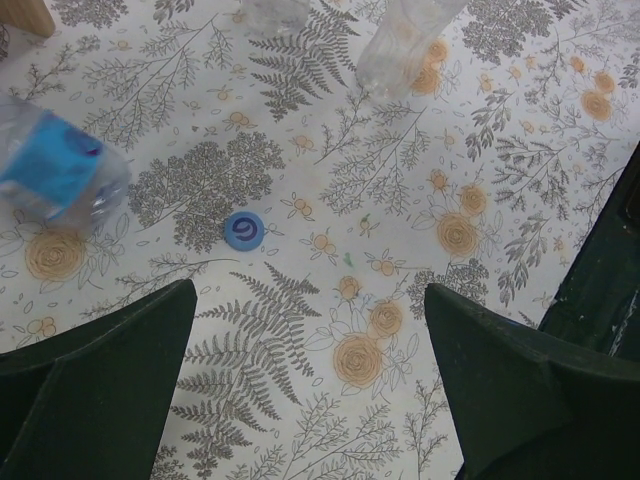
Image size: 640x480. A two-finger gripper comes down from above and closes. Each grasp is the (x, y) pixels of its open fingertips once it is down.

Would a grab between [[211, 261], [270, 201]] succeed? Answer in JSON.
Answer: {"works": true}

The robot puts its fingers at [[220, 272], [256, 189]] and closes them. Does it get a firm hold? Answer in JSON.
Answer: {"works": true}

